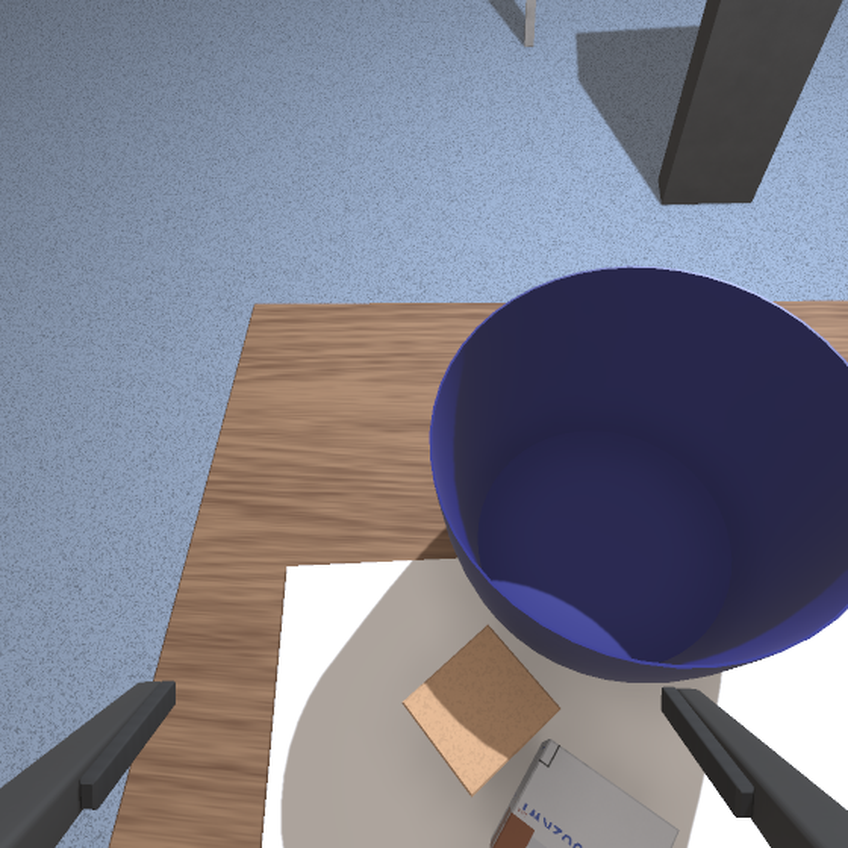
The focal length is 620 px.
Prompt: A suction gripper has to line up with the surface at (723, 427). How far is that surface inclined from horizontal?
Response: about 82 deg

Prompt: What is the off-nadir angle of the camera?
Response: about 29 deg

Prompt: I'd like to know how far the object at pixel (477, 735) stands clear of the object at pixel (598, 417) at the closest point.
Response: about 7 millimeters

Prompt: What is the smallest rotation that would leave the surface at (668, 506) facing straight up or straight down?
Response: about 0 deg

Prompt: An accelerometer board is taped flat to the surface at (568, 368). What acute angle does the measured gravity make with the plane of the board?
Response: about 6 deg

